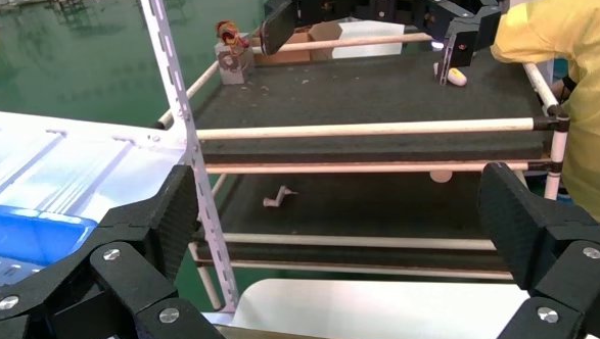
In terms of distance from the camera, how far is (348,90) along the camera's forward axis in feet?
4.721

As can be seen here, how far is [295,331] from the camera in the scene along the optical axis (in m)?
0.727

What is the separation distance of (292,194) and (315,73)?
1.463 ft

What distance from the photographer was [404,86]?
1.406 metres

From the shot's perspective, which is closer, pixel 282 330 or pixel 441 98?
pixel 282 330

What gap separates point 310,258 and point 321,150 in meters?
0.410

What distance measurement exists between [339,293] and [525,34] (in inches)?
36.08

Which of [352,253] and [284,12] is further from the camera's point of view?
[352,253]

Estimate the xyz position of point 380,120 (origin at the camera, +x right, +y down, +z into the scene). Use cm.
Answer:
(22.7, -13.7, 124.2)

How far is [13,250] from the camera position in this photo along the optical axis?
0.471 metres

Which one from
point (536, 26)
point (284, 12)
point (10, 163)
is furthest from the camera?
point (536, 26)

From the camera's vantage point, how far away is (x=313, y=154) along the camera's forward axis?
113.6cm

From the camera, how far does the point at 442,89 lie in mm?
1347

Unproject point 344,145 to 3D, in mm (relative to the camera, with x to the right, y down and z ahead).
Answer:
(115, -62, 1135)

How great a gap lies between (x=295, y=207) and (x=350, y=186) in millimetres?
218

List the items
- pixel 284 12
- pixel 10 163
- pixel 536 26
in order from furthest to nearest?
pixel 536 26
pixel 10 163
pixel 284 12

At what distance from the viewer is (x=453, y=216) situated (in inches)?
55.71

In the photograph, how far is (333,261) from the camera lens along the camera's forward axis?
1.367m

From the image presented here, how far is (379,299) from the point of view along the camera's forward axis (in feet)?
2.501

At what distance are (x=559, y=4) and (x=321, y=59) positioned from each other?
2.755ft

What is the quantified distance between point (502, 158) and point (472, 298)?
0.447 m

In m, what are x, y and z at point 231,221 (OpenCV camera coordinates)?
(-0.222, 0.167, 1.462)

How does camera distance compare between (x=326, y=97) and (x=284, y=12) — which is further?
(x=326, y=97)
